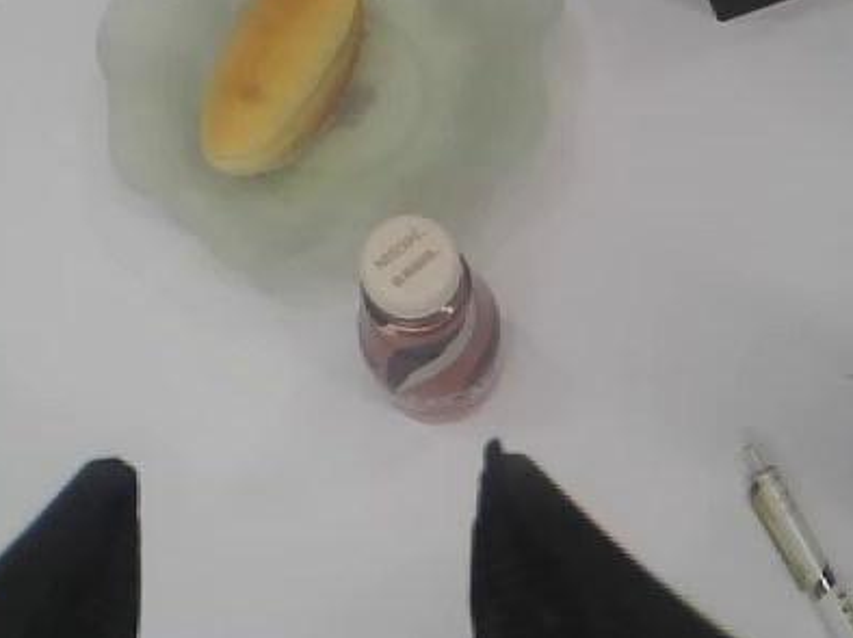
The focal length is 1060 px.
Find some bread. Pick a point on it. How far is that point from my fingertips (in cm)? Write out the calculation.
Where the fingertips would meet: at (305, 532), depth: about 12.0 cm
Bread: at (286, 61), depth: about 48.3 cm
Ahead = object depth - fingertip depth = 48.3 - 12.0 = 36.3 cm
Right of the fingertips: about -0.1 cm
Down from the fingertips: about -11.8 cm
Total distance = sqrt(ahead^2 + right^2 + down^2) = sqrt(36.3^2 + (-0.1)^2 + (-11.8)^2) = 38.2 cm
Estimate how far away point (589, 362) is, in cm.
48.0
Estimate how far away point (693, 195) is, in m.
0.493
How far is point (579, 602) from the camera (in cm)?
8.6
